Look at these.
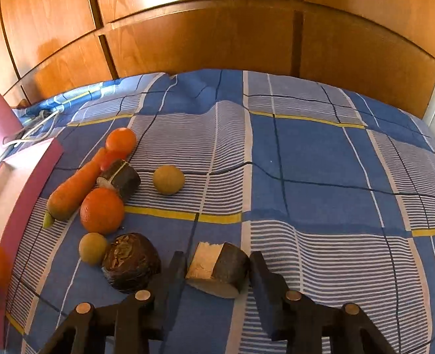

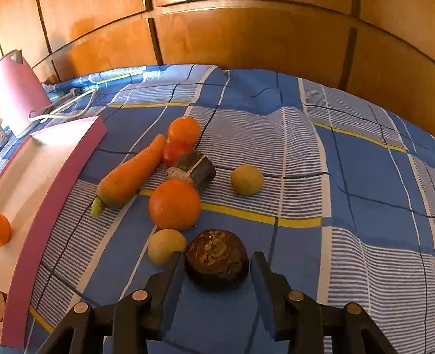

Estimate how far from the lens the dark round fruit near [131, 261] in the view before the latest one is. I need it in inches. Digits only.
4.3
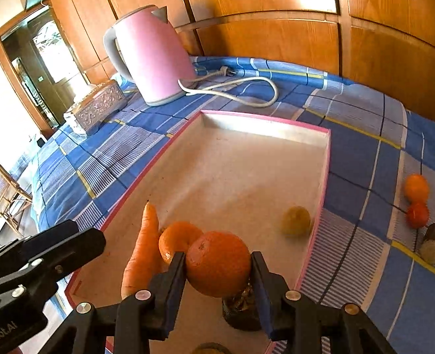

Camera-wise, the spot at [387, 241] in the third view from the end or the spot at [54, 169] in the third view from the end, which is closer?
spot at [387, 241] in the third view from the end
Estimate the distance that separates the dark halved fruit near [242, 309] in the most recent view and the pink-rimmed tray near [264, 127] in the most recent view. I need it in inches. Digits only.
8.5
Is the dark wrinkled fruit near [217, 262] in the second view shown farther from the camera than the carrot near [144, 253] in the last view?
No
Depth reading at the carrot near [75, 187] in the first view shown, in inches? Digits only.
6.6
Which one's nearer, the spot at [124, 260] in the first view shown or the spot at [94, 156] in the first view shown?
spot at [124, 260] in the first view shown
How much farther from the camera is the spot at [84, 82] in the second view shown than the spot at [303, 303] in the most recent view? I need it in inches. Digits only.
14.4
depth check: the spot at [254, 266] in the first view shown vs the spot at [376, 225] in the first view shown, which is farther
spot at [376, 225] in the first view shown
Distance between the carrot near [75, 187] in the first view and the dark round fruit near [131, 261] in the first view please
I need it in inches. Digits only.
4.6
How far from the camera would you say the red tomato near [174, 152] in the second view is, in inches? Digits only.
7.5
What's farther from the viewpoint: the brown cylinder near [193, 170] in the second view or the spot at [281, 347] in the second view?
brown cylinder near [193, 170] in the second view
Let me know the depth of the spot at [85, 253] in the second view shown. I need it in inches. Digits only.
5.4
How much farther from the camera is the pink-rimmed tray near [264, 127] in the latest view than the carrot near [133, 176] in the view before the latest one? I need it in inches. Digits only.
3.5
